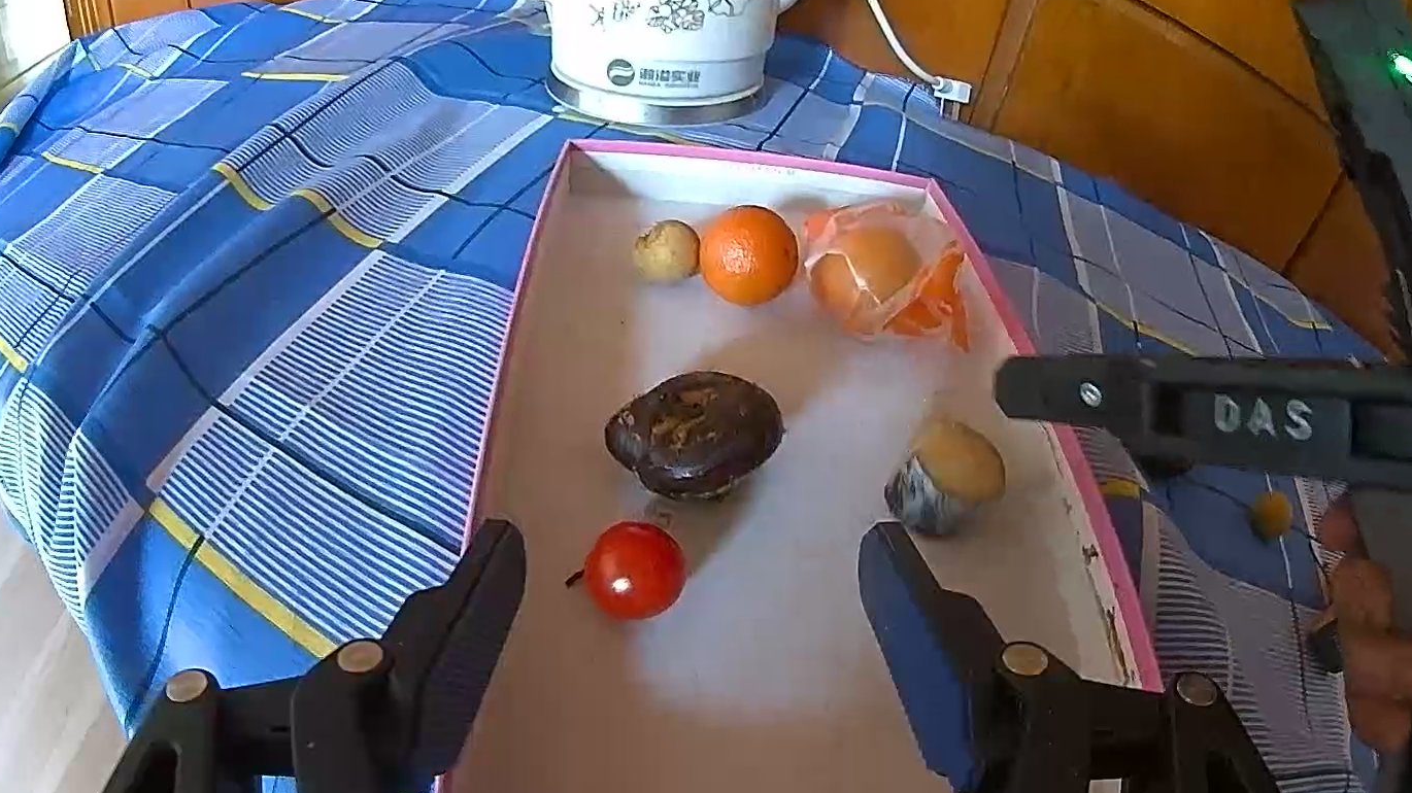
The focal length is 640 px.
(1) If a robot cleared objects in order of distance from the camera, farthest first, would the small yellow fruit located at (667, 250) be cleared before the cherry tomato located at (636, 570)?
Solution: Yes
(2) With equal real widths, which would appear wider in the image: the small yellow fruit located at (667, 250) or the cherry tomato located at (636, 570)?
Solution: The cherry tomato
